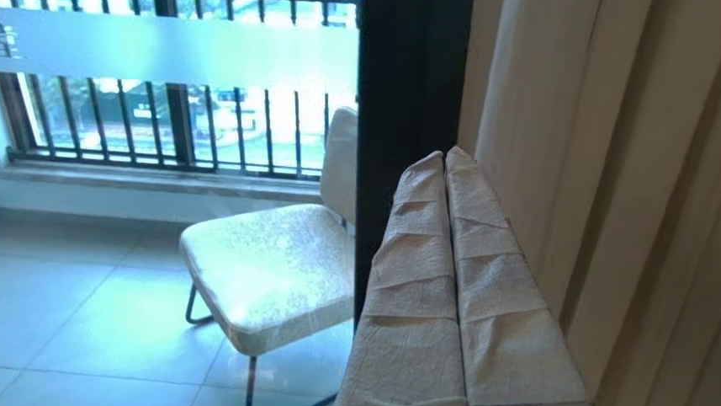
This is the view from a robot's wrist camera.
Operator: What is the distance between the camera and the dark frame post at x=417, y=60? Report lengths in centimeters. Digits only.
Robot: 55.4
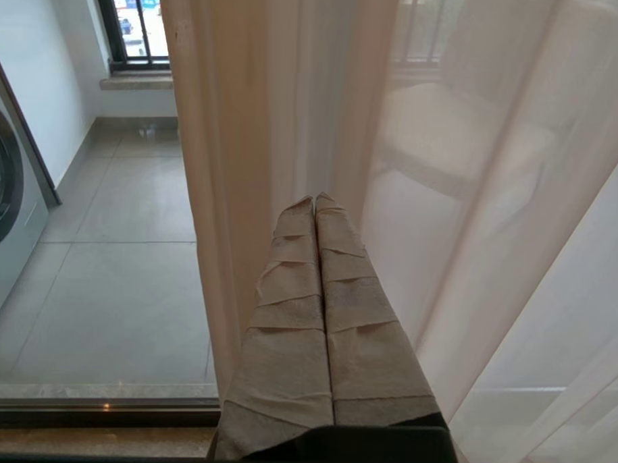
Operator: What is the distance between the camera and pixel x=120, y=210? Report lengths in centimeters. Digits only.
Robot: 177.0
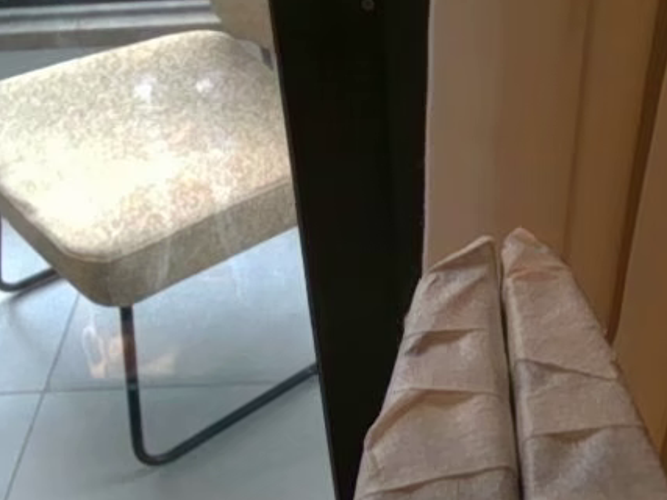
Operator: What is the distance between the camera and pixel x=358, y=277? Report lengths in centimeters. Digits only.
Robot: 72.1
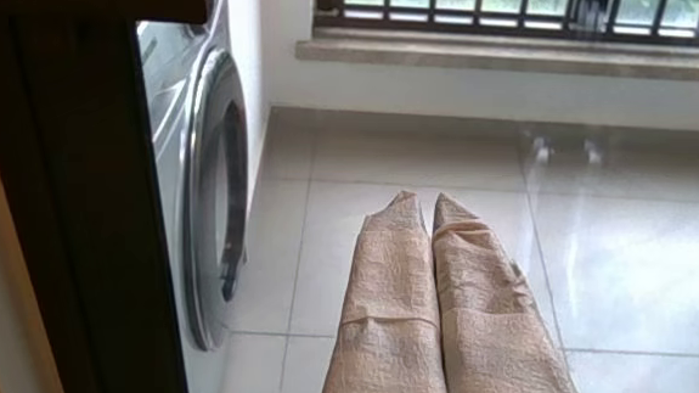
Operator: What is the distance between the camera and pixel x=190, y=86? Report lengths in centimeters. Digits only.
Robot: 111.8
